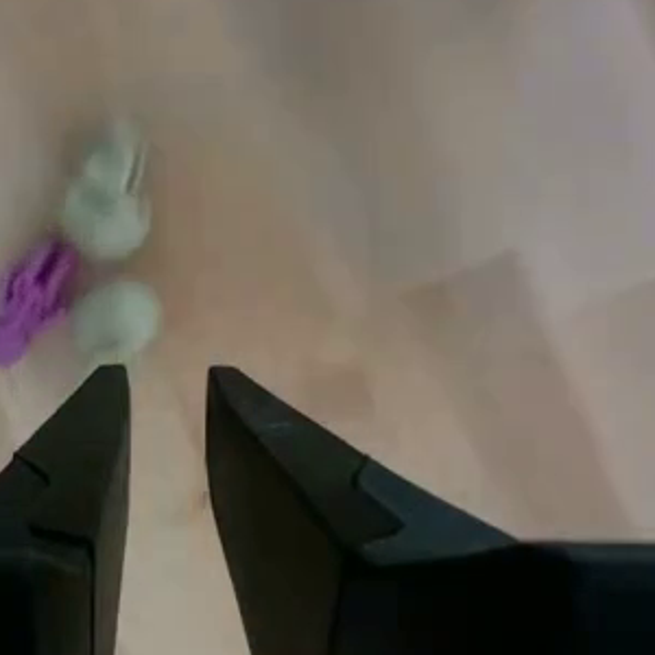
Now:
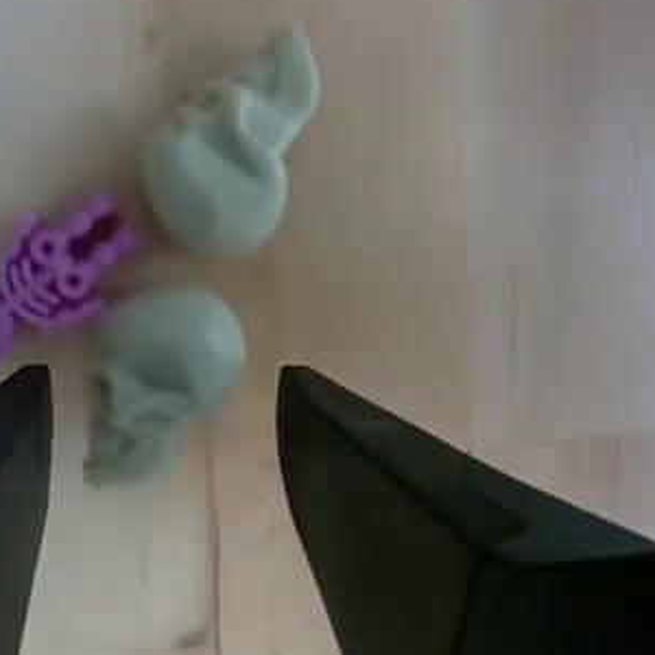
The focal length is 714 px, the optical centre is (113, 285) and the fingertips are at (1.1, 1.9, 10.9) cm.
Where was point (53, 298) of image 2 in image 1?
[37, 313]
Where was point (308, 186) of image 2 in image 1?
[166, 202]
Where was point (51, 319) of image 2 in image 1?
[40, 325]
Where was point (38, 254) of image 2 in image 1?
[19, 290]
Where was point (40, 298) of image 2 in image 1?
[30, 315]
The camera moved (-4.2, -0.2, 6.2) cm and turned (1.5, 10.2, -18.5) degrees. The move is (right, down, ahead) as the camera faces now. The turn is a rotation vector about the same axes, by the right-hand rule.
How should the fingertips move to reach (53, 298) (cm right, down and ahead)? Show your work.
In image 1: (37, 313)
Lens distortion: small
Corrected for the turn = (37, 313) rotated by (-1.5, -10.2, 18.5) degrees = (-102, 285)
Shift in x = -102 − 53 = -155 px
Pixels from centre = -102 − 113 = -215 px
Depth = (focal length × move right − pixels from centre × move ahead) ÷ shift = (714 × (-4.2) − (-215) × 6.2) ÷ (-155) = (-2998.8 − (-1333)) ÷ (-155) = -1665.8 ÷ (-155) = 10.7 cm
Right of the camera = (x − centre x) × depth ÷ focal length = (53 − 113) × 10.7 ÷ 714 = -0.9 cm
Down from the camera = (y − centre y) × depth ÷ focal length = (298 − 285) × 10.7 ÷ 714 = 0.2 cm
From the fingertips = (right, down, depth) − fingertips = (-0.9, 0.2, 10.7) − (1.1, 1.9, 10.9) = (-2.0, -1.7, -0.2) cm
If I closed now, would that point be between the fingertips? maybe
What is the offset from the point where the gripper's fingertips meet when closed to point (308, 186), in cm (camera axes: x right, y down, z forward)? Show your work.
In image 1: (166, 202)
Lens distortion: small
Corrected for the turn = (166, 202) rotated by (-1.5, -10.2, 18.5) degrees = (61, 221)
Shift in x = 61 − 308 = -247 px
Pixels from centre = 61 − 113 = -52 px
Depth = (focal length × move right − pixels from centre × move ahead) ÷ shift = (714 × (-4.2) − (-52) × 6.2) ÷ (-247) = (-2998.8 − (-322.4)) ÷ (-247) = -2676.4 ÷ (-247) = 10.8 cm
Right of the camera = (x − centre x) × depth ÷ focal length = (308 − 113) × 10.8 ÷ 714 = 2.9 cm
Down from the camera = (y − centre y) × depth ÷ focal length = (186 − 285) × 10.8 ÷ 714 = -1.5 cm
From the fingertips = (right, down, depth) − fingertips = (2.9, -1.5, 10.8) − (1.1, 1.9, 10.9) = (1.8, -3.4, -0.1) cm
If I closed now, would that point be between the fingertips? no
